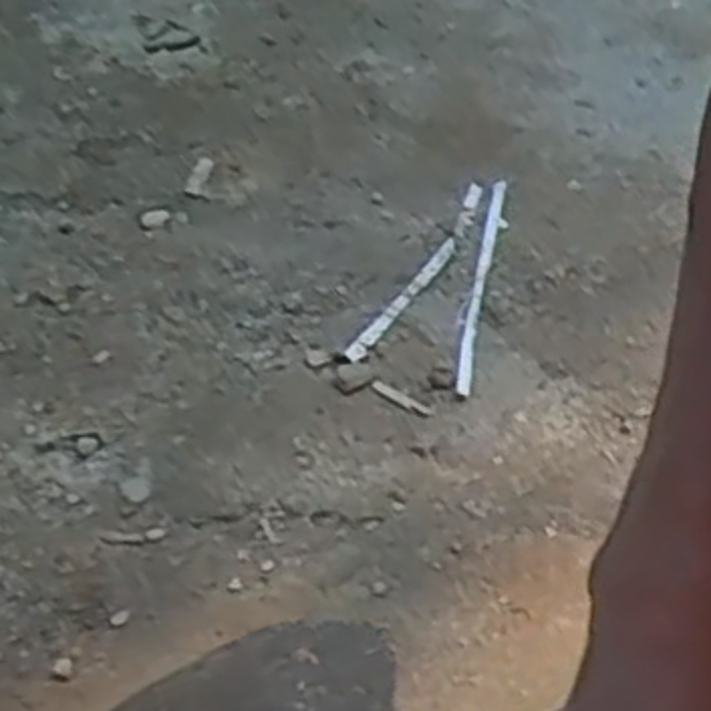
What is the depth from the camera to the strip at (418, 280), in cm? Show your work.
Edges: (483, 190), (349, 363)
Physical size across the line of sight ≈ 13.7 cm
Apparent size = √((483 − 349)² + (363 − 190)²) = 219 px
Focal length ≈ 1220 px
Distance = focal length × physical size ÷ apparent size = 1220 × 13.7 ÷ 219 = 76.3 cm
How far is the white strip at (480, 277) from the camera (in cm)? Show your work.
Edges: (502, 180), (458, 397)
Physical size across the line of sight ≈ 13.7 cm
Apparent size = √((502 − 458)² + (397 − 180)²) = 221 px
Distance = focal length × physical size ÷ apparent size = 1220 × 13.7 ÷ 221 = 75.6 cm
